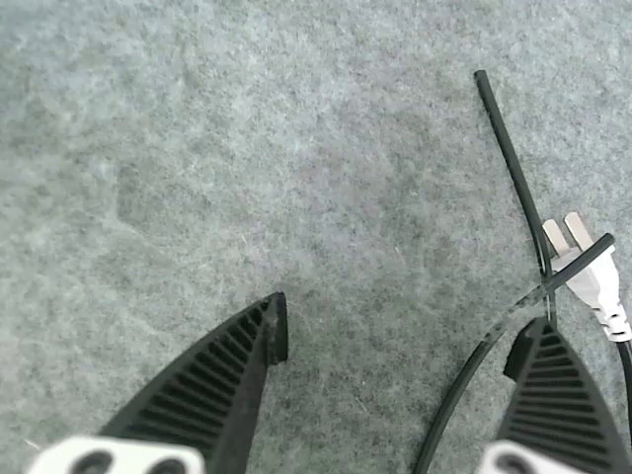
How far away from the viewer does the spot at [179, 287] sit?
5.5 inches
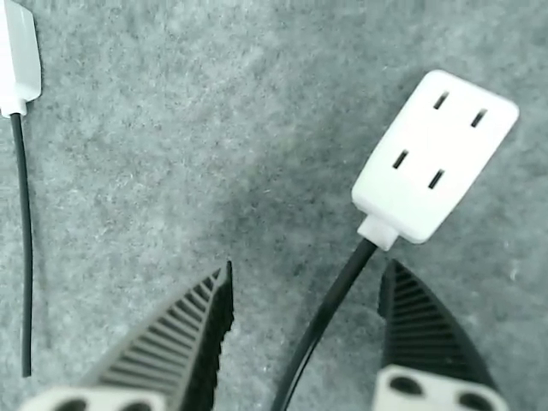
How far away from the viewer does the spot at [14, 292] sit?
7.7 inches
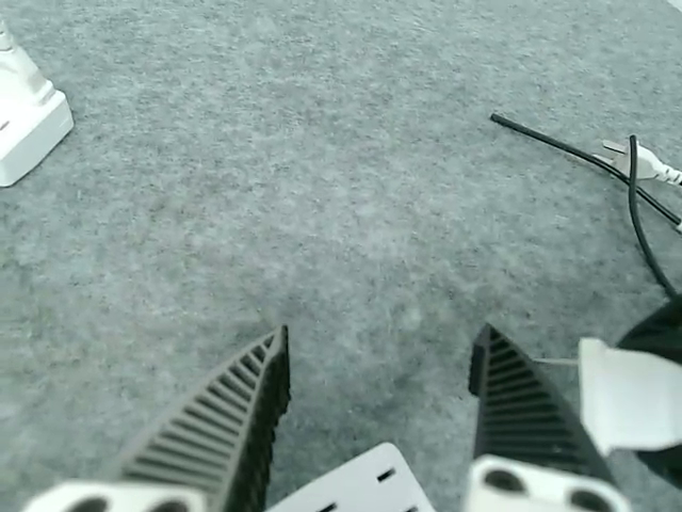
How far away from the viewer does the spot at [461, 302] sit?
8.6 inches
